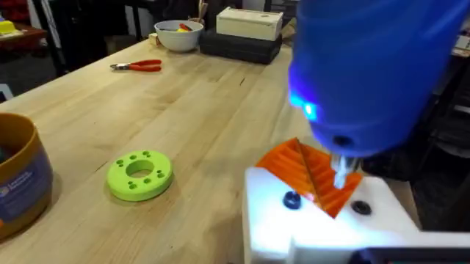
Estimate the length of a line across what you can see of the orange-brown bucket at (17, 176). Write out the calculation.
Physical span ≈ 13.1 cm
Edge pixels: (26, 117), (26, 226)
Span in the image = 226 − 117 = 109 px
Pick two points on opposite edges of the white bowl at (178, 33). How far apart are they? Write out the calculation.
Physical span ≈ 12.7 cm
Edge pixels: (157, 35), (199, 35)
Span in the image = 199 − 157 = 42 px
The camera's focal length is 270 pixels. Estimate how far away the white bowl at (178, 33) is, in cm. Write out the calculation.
Distance = focal length × physical span / span in the image = 270 × 12.7 / 42 = 81.6 cm
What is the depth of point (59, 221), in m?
0.32
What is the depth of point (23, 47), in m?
3.39
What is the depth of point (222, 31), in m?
0.81
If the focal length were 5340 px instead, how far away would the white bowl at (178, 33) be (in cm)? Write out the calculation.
Distance = focal length × physical span / span in the image = 5340 × 12.7 / 42 = 1614.7 cm
